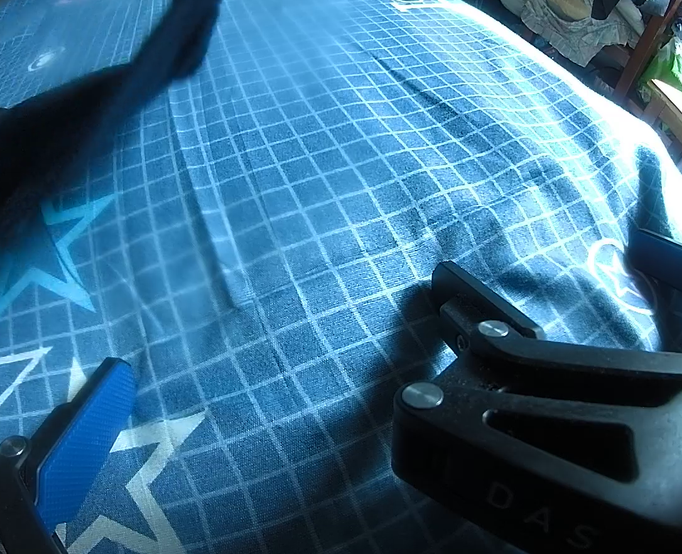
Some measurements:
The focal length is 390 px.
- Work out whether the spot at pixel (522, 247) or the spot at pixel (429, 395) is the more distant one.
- The spot at pixel (522, 247).
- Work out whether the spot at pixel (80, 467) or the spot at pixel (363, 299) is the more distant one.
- The spot at pixel (363, 299).
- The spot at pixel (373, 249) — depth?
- ~14.4 cm.
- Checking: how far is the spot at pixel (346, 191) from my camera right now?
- ~15.6 cm.
